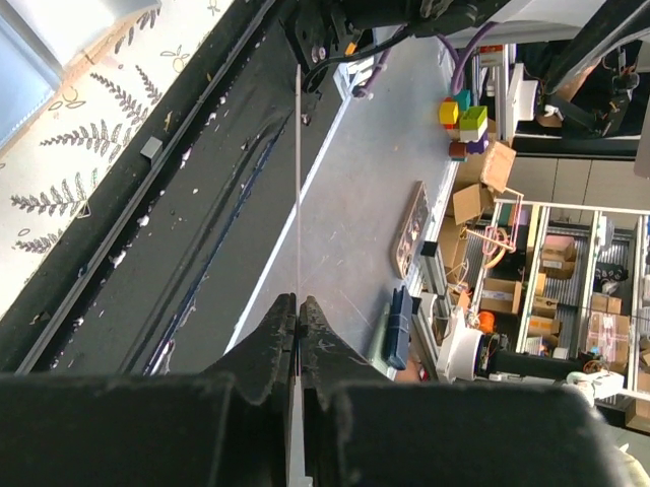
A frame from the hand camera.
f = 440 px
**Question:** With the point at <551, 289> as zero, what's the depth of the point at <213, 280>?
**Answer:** Roughly -347.3 cm

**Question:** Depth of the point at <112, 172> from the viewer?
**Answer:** Roughly 22.7 cm

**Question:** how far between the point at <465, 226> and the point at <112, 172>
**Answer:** Roughly 373.3 cm

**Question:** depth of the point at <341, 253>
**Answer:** Roughly 47.9 cm

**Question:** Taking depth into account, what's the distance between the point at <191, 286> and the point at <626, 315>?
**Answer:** Roughly 402.0 cm

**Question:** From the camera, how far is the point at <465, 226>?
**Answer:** Roughly 372.9 cm

